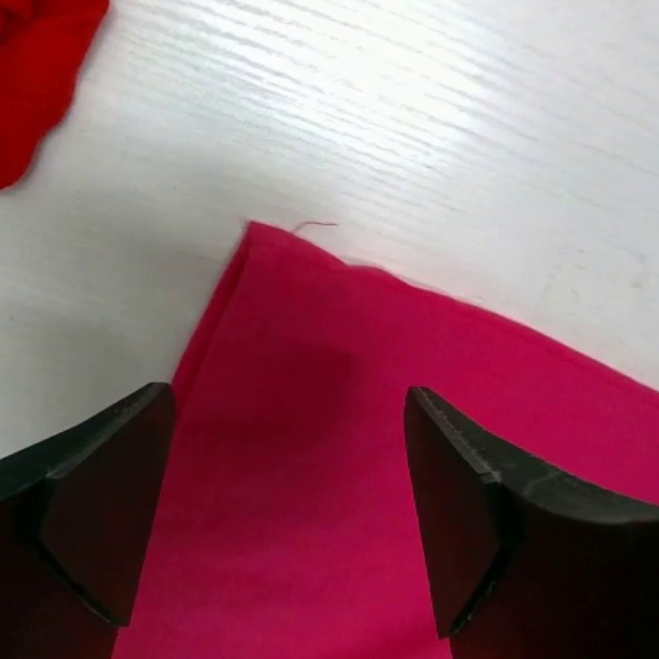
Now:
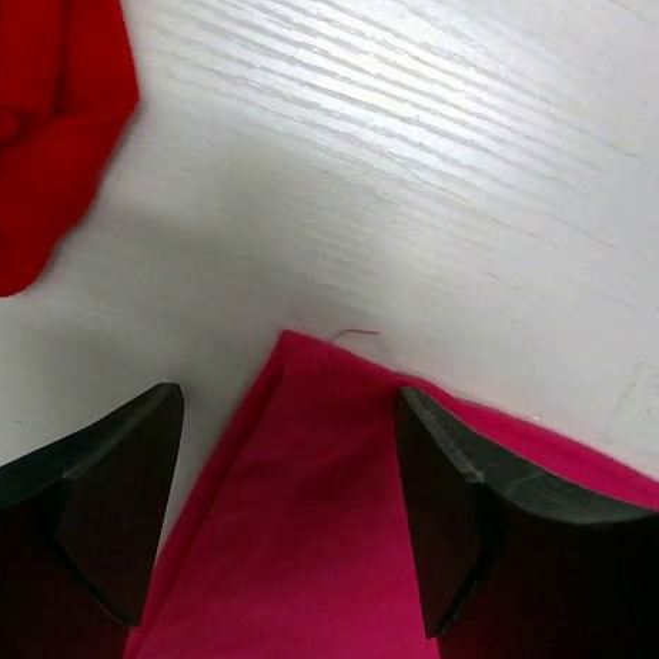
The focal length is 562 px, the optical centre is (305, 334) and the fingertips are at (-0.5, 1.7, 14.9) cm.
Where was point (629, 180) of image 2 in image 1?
[547, 79]
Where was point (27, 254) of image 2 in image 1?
[14, 149]
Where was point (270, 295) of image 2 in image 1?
[237, 191]
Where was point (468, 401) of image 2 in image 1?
[418, 288]
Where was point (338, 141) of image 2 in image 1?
[288, 46]
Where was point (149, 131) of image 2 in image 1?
[118, 38]
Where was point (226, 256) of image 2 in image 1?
[194, 154]
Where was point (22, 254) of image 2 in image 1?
[9, 149]
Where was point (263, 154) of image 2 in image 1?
[222, 59]
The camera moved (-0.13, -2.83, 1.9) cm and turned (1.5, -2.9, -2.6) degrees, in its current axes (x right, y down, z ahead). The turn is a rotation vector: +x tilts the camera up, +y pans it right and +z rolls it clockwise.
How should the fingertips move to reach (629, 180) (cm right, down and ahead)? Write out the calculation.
In image 1: (547, 79)
Lens distortion: small
With the camera's turn undone = (547, 79) rotated by (-1.5, 2.9, 2.6) degrees = (590, 103)
Parallax in y = 103 - 180 = -77 px
Pixels from centre = 103 - 334 = -231 px
Depth = (focal length × move down - pixels from centre × move ahead) / parallax = (562 × (-2.83) - (-231) × 1.9) / (-77) = (-1590.46 - (-438.9)) / (-77) = -1151.56 / (-77) = 15.0 cm
Right of the camera = (x - centre x) × depth / focal length = (629 - 305) × 15.0 / 562 = 8.6 cm
Down from the camera = (y - centre y) × depth / focal length = (180 - 334) × 15.0 / 562 = -4.1 cm
Offset = (right, down, depth) - fingertips = (8.6, -4.1, 15.0) - (-0.5, 1.7, 14.9) = (9.1, -5.8, 0.1) cm
Would closing now pinch that exact spot? no
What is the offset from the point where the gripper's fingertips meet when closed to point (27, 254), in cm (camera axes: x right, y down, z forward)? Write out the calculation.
In image 1: (14, 149)
Lens distortion: small
With the camera's turn undone = (14, 149) rotated by (-1.5, 2.9, 2.6) degrees = (59, 157)
Parallax in y = 157 - 254 = -97 px
Pixels from centre = 157 - 334 = -177 px
Depth = (focal length × move down - pixels from centre × move ahead) / parallax = (562 × (-2.83) - (-177) × 1.9) / (-97) = (-1590.46 - (-336.3)) / (-97) = -1254.16 / (-97) = 12.9 cm
Right of the camera = (x - centre x) × depth / focal length = (27 - 305) × 12.9 / 562 = -6.4 cm
Down from the camera = (y - centre y) × depth / focal length = (254 - 334) × 12.9 / 562 = -1.8 cm
Offset = (right, down, depth) - fingertips = (-6.4, -1.8, 12.9) - (-0.5, 1.7, 14.9) = (-5.9, -3.5, -2.0) cm
Would closing now pinch that exact spot? no
